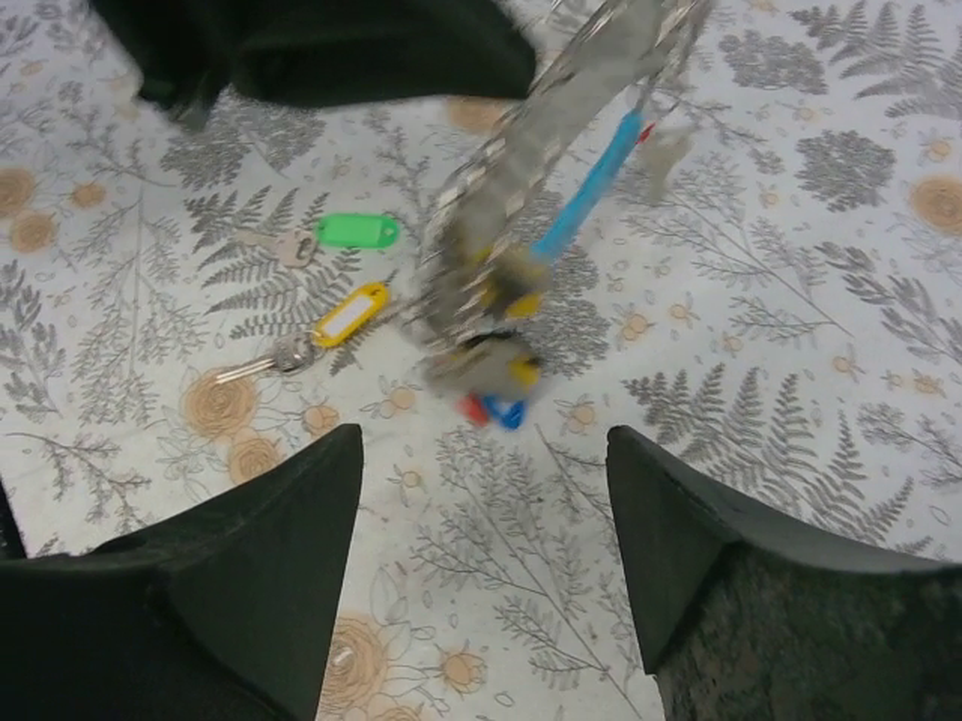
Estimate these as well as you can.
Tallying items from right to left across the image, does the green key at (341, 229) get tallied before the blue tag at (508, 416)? no
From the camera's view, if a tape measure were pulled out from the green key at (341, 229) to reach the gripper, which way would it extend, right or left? right
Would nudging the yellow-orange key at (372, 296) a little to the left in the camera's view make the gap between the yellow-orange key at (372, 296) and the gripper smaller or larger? larger
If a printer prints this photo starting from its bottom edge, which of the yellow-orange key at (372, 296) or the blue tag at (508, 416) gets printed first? the blue tag
